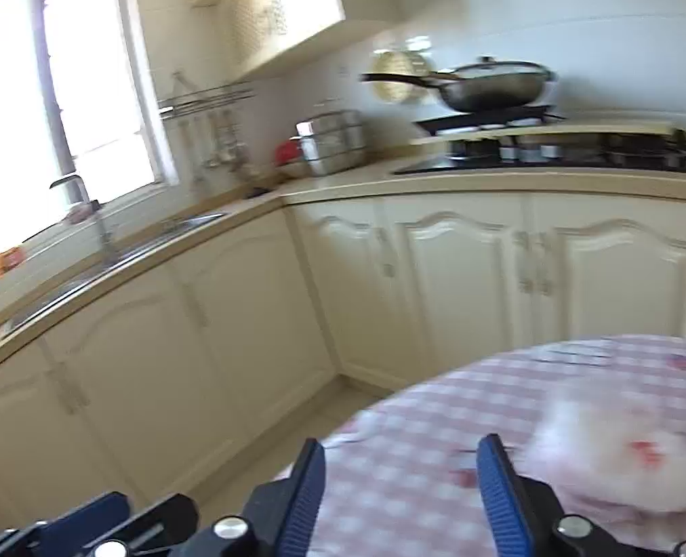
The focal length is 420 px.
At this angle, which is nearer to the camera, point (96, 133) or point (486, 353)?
point (486, 353)

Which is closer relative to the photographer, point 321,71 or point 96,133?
point 96,133

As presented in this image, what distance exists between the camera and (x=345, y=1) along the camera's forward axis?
46.05 inches

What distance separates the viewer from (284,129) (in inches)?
75.14

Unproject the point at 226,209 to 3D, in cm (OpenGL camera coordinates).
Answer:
(-41.5, 25.4, -144.2)

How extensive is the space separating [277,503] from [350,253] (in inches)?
44.72

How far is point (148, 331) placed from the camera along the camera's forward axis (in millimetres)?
1057

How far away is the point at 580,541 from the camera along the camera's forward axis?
5.7 centimetres

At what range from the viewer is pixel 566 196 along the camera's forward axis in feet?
2.253

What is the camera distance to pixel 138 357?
1038mm

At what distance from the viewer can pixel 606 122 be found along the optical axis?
0.838 meters

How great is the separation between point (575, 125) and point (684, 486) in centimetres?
84.4

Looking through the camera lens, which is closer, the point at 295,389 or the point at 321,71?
the point at 295,389

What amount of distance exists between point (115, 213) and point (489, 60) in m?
1.389

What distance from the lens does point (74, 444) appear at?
2.959ft

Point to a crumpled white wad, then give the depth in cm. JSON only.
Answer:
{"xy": [619, 459], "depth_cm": 16.6}

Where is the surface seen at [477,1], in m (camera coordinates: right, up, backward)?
(0.398, 0.950, -1.121)

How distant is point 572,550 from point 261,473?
1366mm
